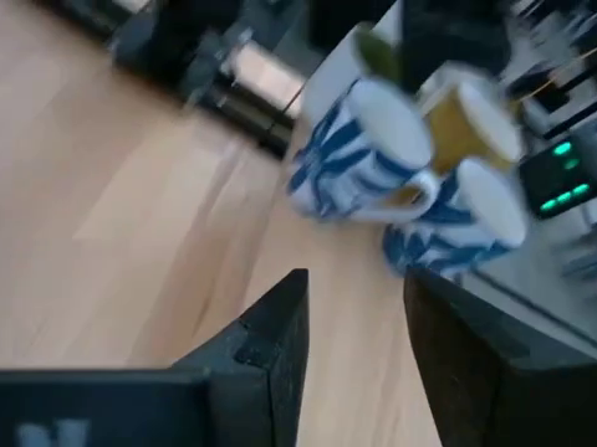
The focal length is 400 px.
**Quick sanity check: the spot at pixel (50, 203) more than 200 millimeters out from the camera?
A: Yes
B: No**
A

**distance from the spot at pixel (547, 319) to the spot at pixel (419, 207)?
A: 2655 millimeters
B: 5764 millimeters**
A

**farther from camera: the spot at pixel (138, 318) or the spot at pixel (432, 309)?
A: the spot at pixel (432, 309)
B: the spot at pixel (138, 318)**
B

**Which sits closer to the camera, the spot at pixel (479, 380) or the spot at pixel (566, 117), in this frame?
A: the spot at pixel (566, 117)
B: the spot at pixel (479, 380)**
B

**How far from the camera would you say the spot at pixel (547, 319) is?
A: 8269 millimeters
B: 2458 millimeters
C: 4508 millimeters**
B

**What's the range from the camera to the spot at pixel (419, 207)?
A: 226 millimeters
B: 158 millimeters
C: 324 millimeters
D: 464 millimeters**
C

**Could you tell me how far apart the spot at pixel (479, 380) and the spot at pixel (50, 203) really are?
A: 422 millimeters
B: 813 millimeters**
A

